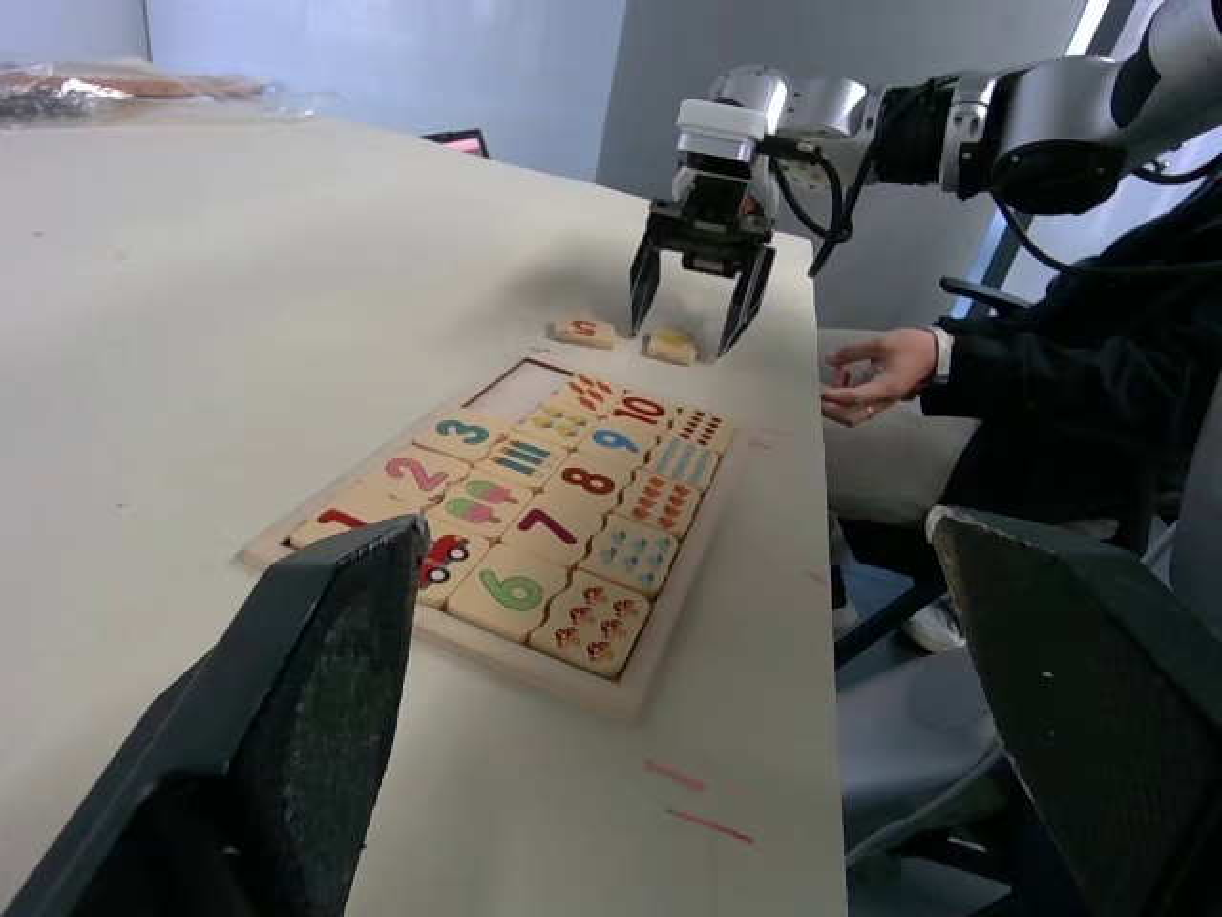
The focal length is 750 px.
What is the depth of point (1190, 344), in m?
0.818
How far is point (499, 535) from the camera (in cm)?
25.7
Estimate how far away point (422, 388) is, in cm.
34.1
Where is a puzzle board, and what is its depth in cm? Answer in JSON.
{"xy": [569, 491], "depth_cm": 28.9}
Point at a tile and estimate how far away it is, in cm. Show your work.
Position in the image: (506, 593)
Endpoints: (469, 575), (545, 606)
Apparent size = sqrt((545 - 469)^2 + (606 - 575)^2) = 82 px
True size ≈ 2.6 cm
Depth = focal length * true size / apparent size = 750 * 2.6 / 82 = 23.8 cm
